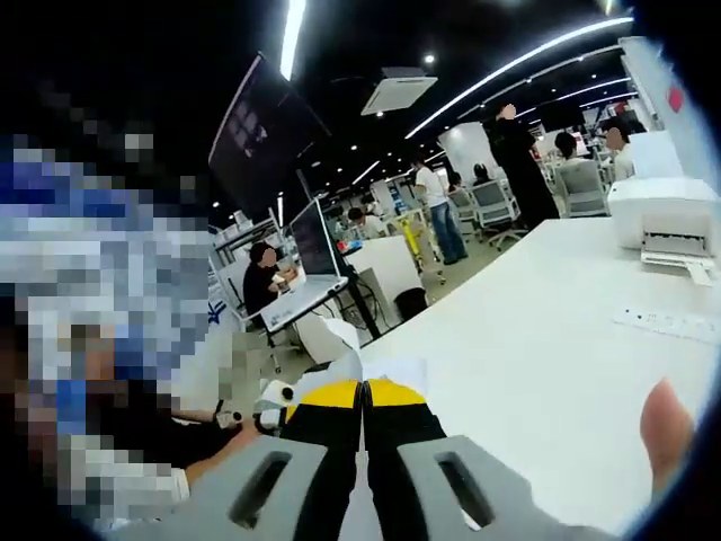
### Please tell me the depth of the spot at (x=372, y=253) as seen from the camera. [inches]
That's 80.8in.

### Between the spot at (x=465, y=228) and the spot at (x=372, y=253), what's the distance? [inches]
Roughly 89.0in.

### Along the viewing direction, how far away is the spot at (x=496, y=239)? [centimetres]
Roughly 286.5cm from the viewpoint.

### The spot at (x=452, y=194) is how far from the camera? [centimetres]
About 319.5cm.

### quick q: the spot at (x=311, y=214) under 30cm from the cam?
No.

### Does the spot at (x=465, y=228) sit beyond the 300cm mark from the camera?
Yes.

